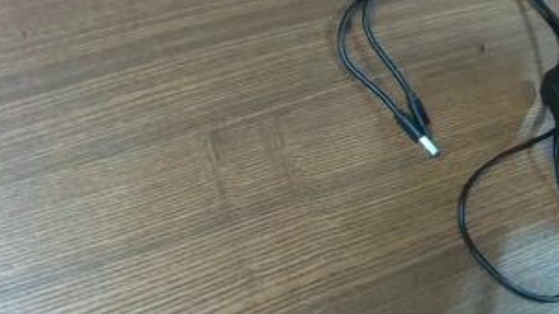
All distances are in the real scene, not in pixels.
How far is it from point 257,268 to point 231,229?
0.079ft

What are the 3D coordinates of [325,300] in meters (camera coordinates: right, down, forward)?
(0.025, 0.074, 0.313)

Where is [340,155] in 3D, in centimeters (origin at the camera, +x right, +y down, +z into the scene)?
(3.5, -0.1, 33.7)

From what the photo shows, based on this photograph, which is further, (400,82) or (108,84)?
(400,82)

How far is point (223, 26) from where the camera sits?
1.137 ft

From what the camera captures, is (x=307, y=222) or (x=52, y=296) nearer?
(x=52, y=296)

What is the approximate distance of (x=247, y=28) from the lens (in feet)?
1.144

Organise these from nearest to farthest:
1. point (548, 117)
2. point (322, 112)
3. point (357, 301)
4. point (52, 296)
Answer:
1. point (52, 296)
2. point (357, 301)
3. point (322, 112)
4. point (548, 117)

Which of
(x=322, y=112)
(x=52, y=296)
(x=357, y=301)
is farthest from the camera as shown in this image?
(x=322, y=112)

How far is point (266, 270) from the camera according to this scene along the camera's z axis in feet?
1.027

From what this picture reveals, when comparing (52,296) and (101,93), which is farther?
(101,93)

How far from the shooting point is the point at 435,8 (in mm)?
375

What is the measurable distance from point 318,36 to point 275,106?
53mm

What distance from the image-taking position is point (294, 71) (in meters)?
0.347

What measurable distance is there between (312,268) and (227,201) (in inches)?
2.23

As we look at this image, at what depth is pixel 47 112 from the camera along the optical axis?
318mm

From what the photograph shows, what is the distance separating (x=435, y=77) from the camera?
0.361 m

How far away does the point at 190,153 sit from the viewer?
32.4 centimetres

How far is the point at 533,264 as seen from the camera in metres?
0.338

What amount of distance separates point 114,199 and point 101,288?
4.3 centimetres

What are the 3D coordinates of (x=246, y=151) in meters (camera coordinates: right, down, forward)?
(-0.017, -0.003, 0.329)

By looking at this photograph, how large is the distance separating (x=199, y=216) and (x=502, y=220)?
0.174 meters

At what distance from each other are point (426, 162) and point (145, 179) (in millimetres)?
155
